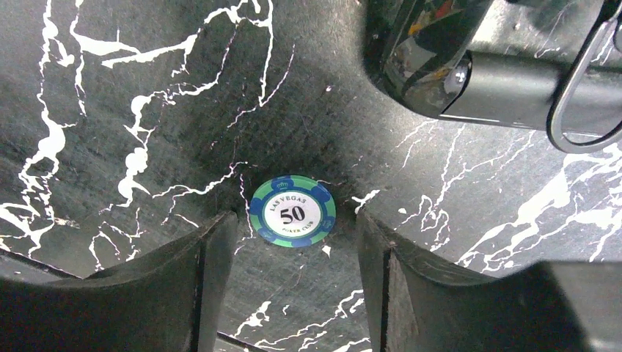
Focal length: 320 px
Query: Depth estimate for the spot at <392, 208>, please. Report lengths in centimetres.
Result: 14.9 cm
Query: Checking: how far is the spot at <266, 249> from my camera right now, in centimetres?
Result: 16.3 cm
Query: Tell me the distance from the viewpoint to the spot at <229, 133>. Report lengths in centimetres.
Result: 12.9 cm
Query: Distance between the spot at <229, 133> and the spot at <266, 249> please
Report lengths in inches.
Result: 2.6 in
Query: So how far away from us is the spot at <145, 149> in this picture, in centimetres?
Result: 13.3 cm
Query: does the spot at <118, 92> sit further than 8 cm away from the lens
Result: yep
